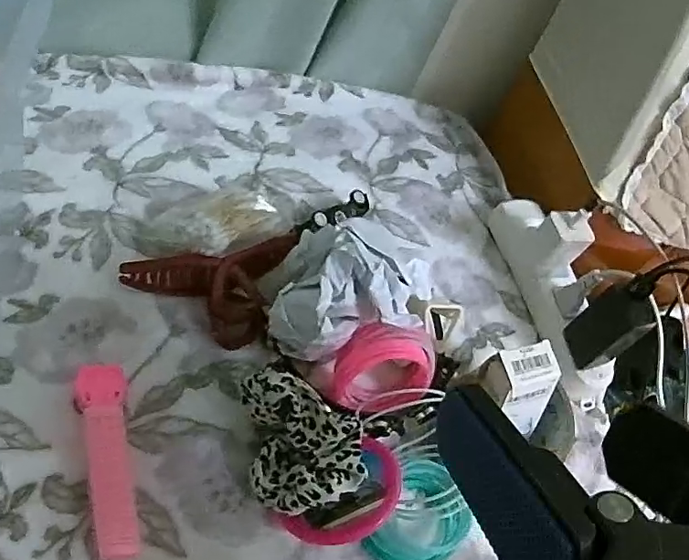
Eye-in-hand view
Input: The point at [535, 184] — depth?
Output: Roughly 53.5 cm
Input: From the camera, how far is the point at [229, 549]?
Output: Roughly 27.7 cm
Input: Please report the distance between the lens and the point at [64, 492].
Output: Roughly 25.9 cm
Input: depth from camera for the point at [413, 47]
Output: Roughly 54.3 cm
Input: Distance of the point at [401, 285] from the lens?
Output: Roughly 30.8 cm
